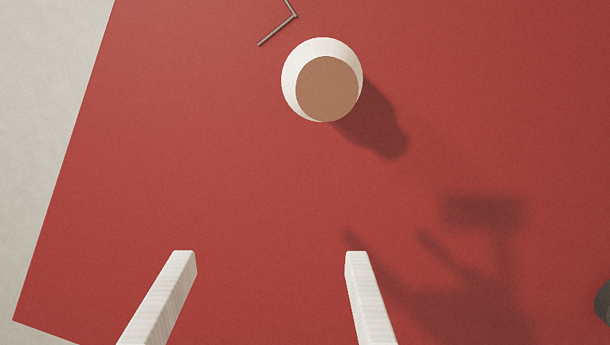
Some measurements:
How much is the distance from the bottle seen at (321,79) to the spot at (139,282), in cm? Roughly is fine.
34 centimeters

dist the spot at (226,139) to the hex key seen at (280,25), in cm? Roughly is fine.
11 centimeters

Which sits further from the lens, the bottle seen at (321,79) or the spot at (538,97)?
The spot at (538,97)

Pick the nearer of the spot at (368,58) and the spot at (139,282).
The spot at (368,58)

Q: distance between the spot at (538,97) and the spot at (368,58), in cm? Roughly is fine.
16 centimeters

